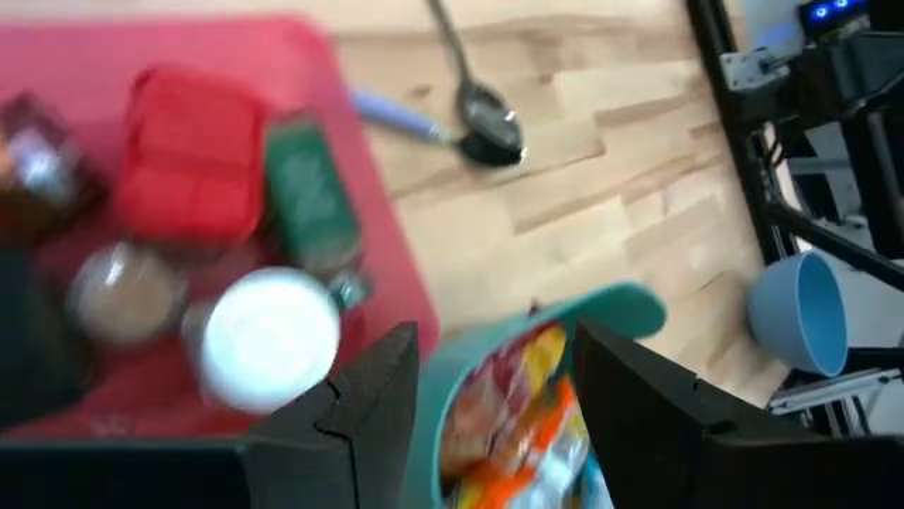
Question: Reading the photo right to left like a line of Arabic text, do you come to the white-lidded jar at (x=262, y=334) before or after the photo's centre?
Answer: After

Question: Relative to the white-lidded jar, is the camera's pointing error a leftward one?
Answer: No

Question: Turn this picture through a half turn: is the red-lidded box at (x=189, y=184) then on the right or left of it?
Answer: Right

